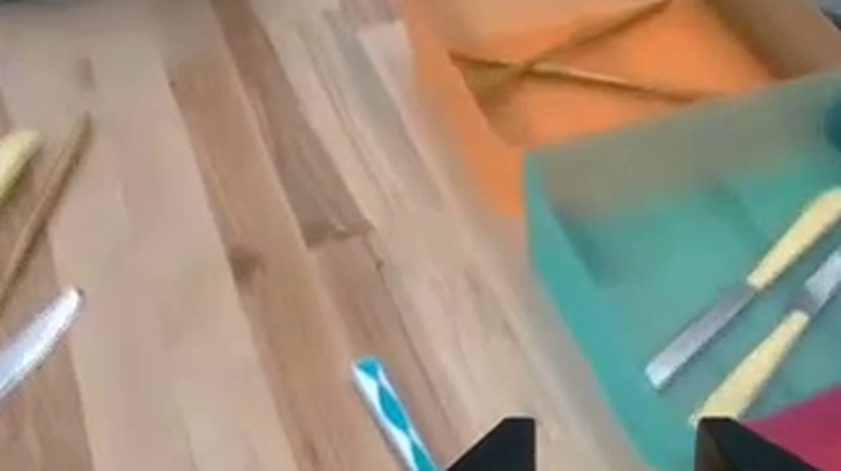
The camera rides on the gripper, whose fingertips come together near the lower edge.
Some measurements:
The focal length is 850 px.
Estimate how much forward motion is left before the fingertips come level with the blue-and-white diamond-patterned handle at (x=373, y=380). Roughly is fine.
30 cm

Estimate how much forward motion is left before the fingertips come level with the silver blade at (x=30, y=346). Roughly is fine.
30 cm

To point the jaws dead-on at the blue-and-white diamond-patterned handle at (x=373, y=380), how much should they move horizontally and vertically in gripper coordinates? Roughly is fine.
left by 10 cm / down by 13 cm

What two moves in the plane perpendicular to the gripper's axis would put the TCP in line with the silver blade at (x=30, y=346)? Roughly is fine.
left by 27 cm / down by 12 cm

